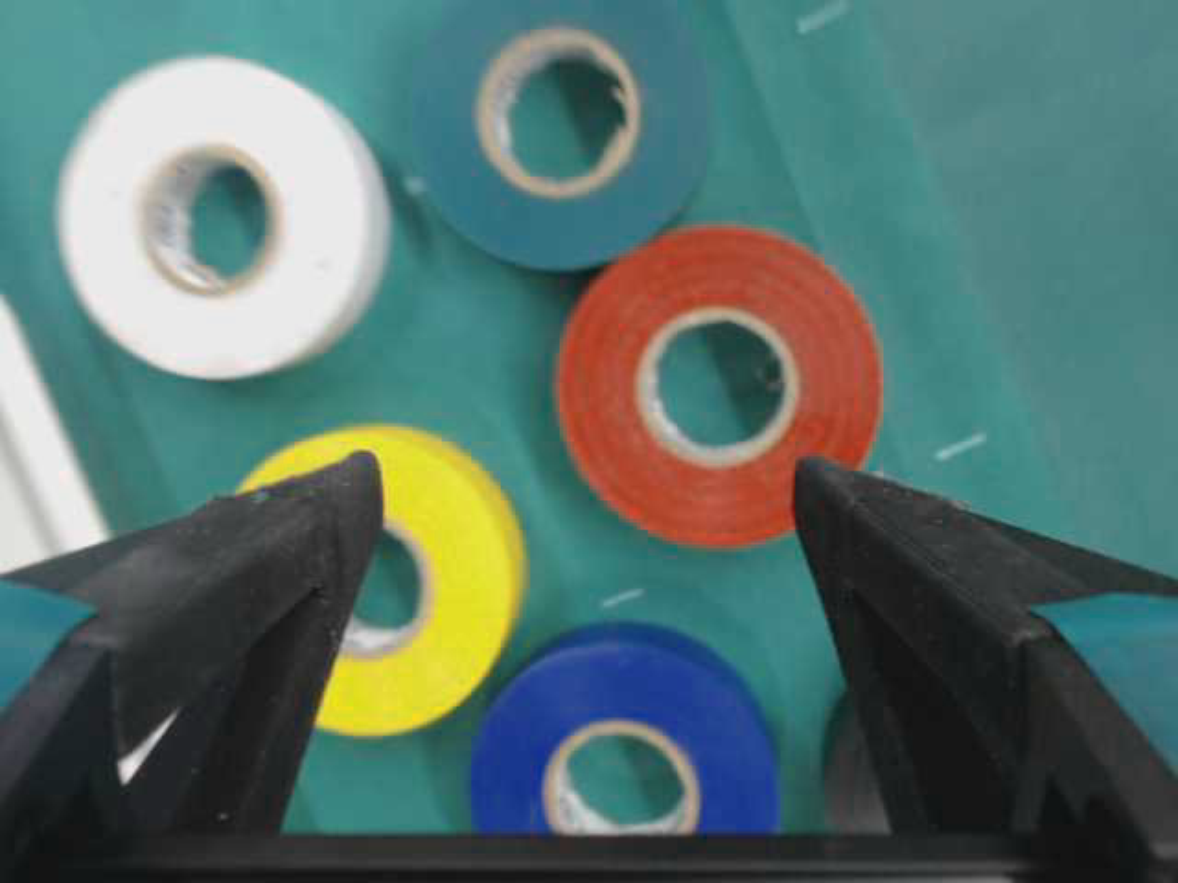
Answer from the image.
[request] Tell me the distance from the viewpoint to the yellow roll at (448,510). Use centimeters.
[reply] 28.3 centimeters from the camera.
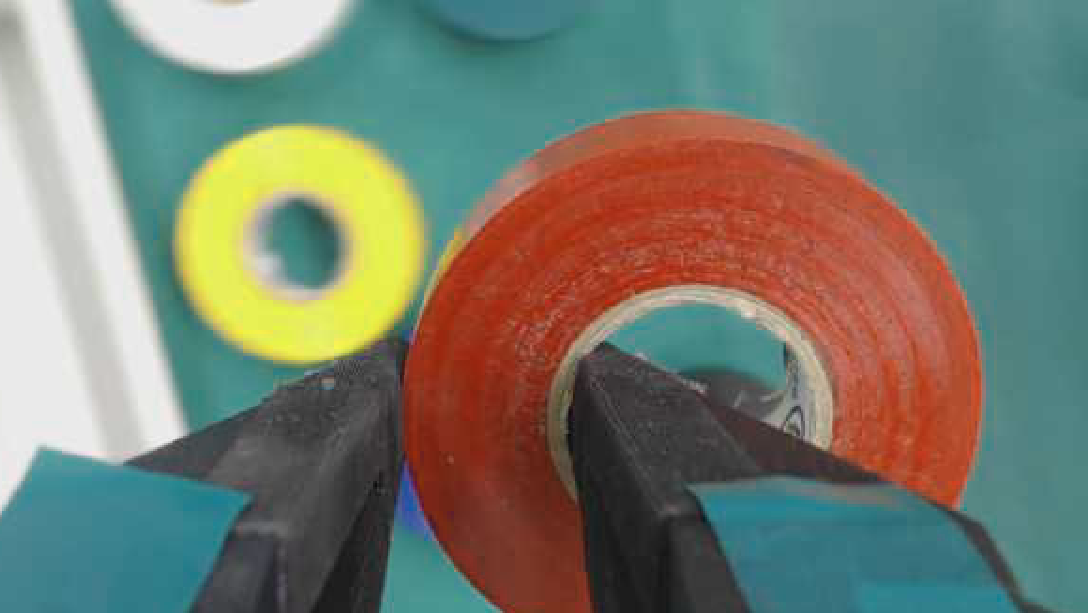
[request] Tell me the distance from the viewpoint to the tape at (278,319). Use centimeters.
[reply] 39.0 centimeters from the camera.
